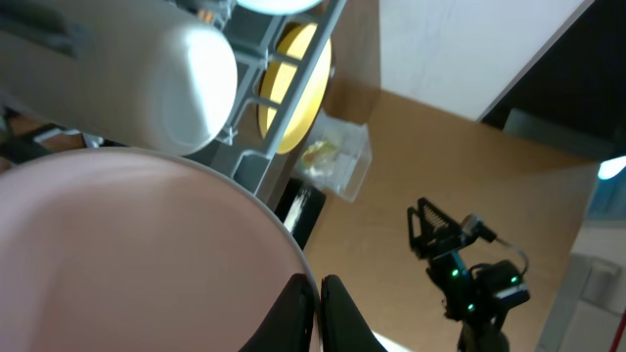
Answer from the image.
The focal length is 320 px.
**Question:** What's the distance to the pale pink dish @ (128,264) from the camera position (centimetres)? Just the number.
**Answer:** 12

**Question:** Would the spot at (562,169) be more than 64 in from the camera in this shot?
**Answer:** Nope

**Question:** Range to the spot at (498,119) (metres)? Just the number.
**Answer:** 1.05

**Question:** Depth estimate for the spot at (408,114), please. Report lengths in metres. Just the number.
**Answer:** 1.16

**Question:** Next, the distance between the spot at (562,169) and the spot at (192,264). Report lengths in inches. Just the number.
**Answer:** 50

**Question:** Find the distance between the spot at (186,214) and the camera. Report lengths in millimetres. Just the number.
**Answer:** 123

